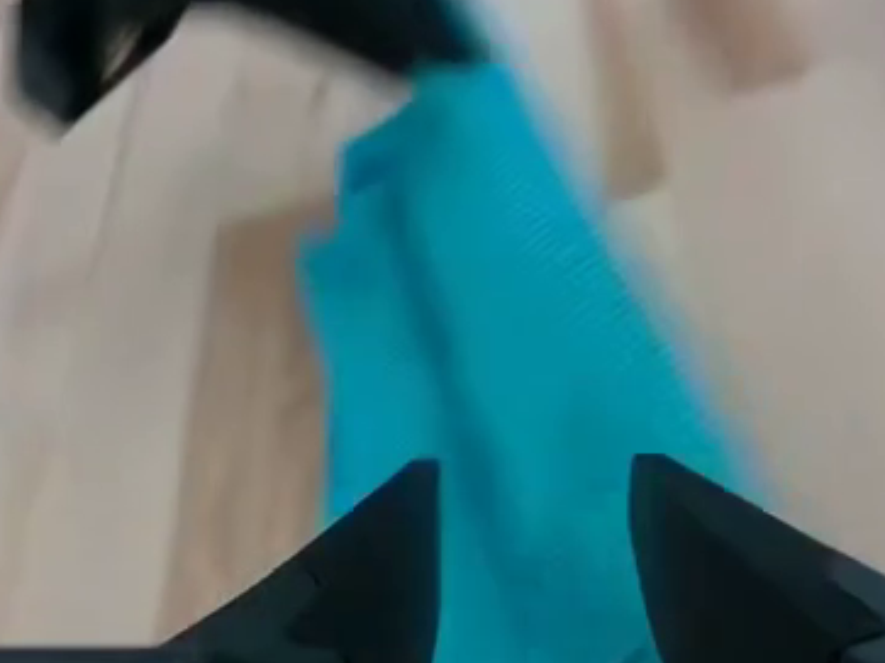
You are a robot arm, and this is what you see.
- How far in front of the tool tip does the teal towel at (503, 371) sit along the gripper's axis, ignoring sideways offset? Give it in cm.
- 5.8 centimeters
